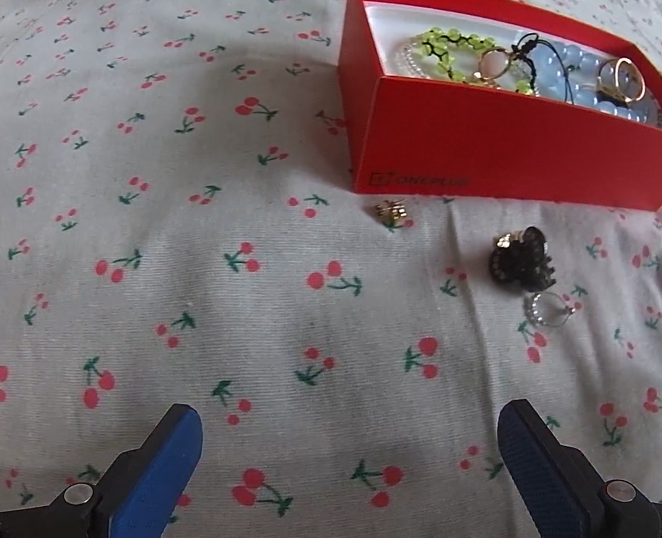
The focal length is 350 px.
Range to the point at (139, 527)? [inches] 2.6
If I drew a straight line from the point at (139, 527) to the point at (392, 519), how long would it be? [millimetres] 74
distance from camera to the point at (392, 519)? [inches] 4.2
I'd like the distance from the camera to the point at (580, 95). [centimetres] 15.3
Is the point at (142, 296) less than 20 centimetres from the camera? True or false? true
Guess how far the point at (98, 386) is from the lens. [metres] 0.121
